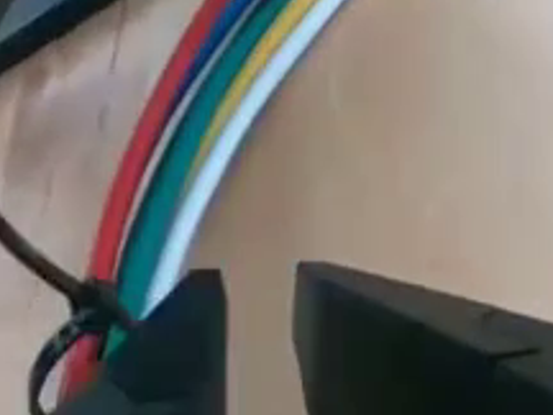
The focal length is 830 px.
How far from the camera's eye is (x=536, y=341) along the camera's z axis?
0.217 ft

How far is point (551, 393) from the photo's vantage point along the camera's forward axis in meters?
0.06

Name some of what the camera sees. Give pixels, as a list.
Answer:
- cables (231, 62)
- thin black ziptie (1, 221)

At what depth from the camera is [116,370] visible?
69mm

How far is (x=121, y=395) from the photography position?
0.06 metres

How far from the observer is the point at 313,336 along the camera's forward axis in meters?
0.09
